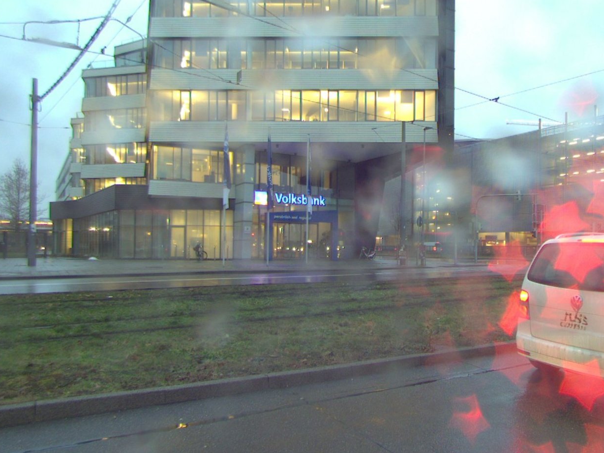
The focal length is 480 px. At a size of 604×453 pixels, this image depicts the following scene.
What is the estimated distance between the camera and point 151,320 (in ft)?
26.7

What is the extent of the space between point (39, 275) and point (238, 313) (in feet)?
38.1

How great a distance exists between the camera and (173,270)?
19.8 metres

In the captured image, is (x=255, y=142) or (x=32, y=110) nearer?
(x=32, y=110)

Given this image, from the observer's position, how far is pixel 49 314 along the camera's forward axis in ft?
28.7

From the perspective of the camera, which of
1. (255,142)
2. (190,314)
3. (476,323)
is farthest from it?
(255,142)

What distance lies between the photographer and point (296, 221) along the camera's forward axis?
149ft

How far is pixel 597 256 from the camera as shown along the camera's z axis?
462 centimetres

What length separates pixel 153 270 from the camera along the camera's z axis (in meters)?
19.4

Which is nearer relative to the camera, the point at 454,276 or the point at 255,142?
the point at 454,276

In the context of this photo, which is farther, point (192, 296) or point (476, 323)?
point (192, 296)

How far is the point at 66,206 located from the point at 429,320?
52639mm

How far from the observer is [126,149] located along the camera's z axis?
55051 millimetres

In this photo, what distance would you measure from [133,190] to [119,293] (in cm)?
2753

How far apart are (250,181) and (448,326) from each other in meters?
29.7

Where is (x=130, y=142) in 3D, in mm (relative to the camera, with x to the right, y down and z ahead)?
(-18963, -8870, 55098)

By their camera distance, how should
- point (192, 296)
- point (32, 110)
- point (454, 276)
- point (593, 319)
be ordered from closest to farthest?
point (593, 319) < point (192, 296) < point (454, 276) < point (32, 110)

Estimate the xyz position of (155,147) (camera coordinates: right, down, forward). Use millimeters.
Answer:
(-10738, -5603, 36503)

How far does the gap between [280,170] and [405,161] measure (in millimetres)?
15930

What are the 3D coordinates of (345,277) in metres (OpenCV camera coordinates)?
(1.64, 1.81, 17.99)

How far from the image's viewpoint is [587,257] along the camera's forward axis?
182 inches

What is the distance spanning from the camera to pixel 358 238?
42.5 m

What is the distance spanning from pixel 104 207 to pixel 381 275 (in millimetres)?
31125
